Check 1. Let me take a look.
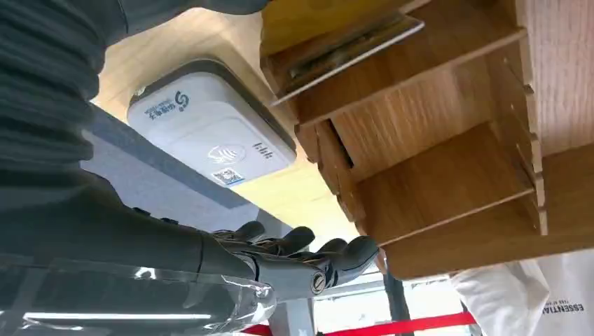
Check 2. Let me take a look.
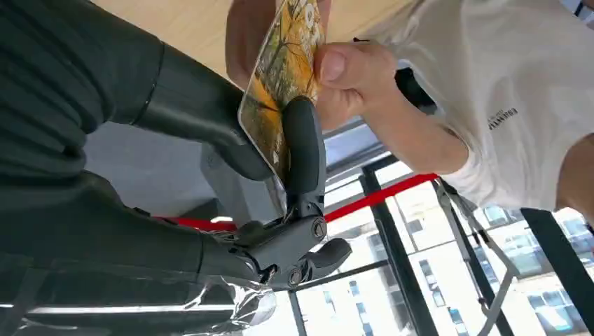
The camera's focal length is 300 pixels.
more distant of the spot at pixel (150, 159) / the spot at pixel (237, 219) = The spot at pixel (150, 159).
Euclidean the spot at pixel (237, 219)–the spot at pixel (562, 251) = 263.8cm.
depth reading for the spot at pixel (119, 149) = 197.6cm.
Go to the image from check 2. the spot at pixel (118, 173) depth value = 221.7cm.
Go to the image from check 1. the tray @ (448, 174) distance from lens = 19.1cm.
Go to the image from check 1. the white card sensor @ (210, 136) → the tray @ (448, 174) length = 17.1cm.
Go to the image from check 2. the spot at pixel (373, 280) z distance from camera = 347.6cm.
